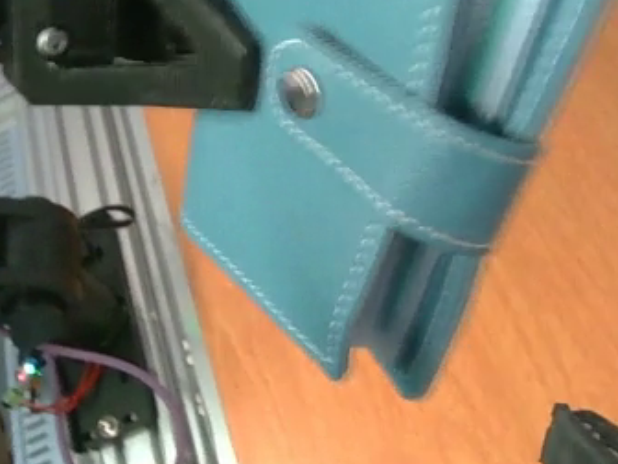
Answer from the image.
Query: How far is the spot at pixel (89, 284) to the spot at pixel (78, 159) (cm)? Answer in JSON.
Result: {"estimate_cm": 18.7}
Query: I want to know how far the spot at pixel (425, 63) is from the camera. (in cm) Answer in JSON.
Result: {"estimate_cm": 11.6}
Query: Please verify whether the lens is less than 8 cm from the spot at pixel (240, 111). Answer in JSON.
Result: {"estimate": false}
